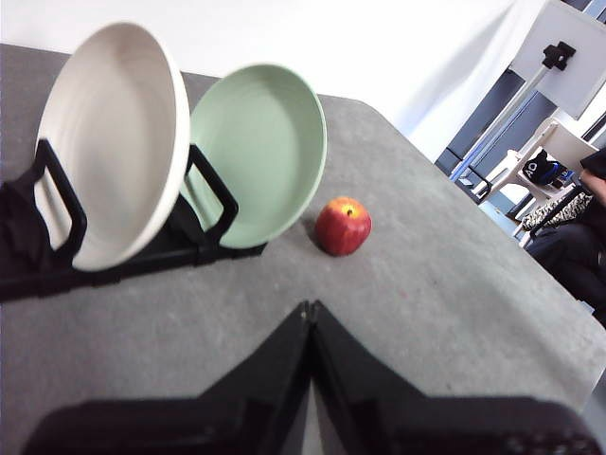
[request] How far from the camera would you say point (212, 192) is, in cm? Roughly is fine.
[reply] I'd say 50 cm.
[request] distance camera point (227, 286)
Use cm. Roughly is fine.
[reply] About 46 cm.
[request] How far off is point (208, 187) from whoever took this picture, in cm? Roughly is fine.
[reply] 50 cm or so.
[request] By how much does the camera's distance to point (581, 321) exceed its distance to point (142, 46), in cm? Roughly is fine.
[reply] It's 43 cm deeper.
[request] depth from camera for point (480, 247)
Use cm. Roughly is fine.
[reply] That's 83 cm.
